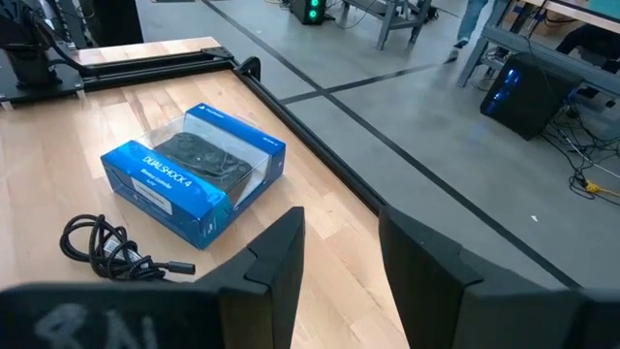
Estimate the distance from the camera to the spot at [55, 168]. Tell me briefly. Depth: 46.9 cm.
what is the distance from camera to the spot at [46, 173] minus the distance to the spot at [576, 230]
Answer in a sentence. My estimate is -158.7 cm.
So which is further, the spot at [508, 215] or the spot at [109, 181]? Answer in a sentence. That would be the spot at [508, 215].
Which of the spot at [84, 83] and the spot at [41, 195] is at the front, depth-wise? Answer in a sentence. The closer one is the spot at [41, 195].
